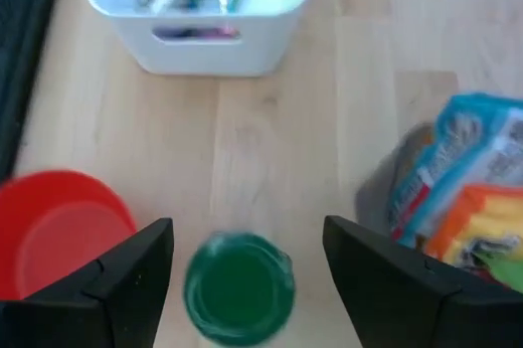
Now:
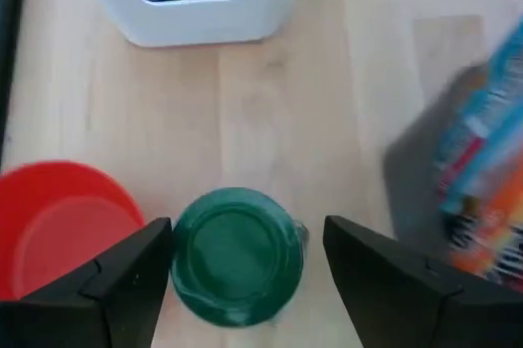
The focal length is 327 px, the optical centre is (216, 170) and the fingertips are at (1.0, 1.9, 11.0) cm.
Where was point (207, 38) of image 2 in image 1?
[211, 71]
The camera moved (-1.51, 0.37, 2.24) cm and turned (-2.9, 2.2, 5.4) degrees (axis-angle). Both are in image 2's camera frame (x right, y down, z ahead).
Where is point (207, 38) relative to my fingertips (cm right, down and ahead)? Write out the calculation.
In image 1: (211, 71)
Lens distortion: small
Corrected for the turn = (211, 71) rotated by (2.9, -2.2, -5.4) degrees = (188, 54)
Shift in x = 188 − 207 = -19 px
Pixels from centre = 188 − 216 = -28 px
Depth = (focal length × move right − pixels from centre × move ahead) ÷ shift = (327 × (-1.51) − (-28) × 2.24) ÷ (-19) = (-493.77 − (-62.72)) ÷ (-19) = -431.05 ÷ (-19) = 22.7 cm
Right of the camera = (x − centre x) × depth ÷ focal length = (207 − 216) × 22.7 ÷ 327 = -0.6 cm
Down from the camera = (y − centre y) × depth ÷ focal length = (38 − 170) × 22.7 ÷ 327 = -9.2 cm
From the fingertips = (right, down, depth) − fingertips = (-0.6, -9.2, 22.7) − (1.0, 1.9, 11.0) = (-1.6, -11.1, 11.7) cm
Between the fingers? no
